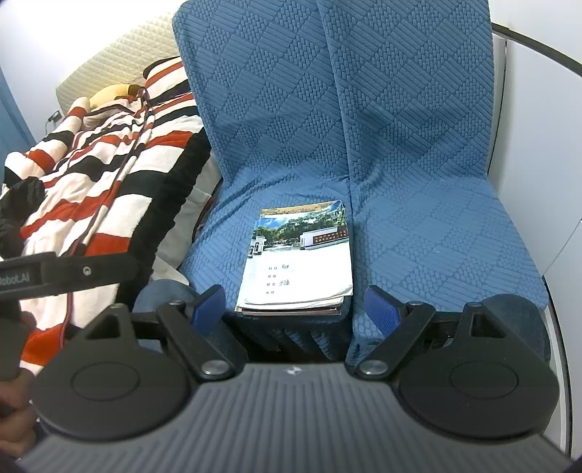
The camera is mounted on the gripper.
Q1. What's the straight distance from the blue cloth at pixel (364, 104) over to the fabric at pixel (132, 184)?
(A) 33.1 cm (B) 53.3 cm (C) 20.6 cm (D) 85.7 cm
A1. B

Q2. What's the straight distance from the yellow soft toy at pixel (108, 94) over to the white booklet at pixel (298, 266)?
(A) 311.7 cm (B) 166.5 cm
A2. B

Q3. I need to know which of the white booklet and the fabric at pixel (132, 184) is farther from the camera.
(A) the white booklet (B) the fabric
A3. B

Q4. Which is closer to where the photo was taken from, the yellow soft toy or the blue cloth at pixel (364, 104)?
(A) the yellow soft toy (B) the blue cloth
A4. B

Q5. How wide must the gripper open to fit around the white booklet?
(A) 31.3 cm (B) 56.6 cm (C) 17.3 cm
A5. C

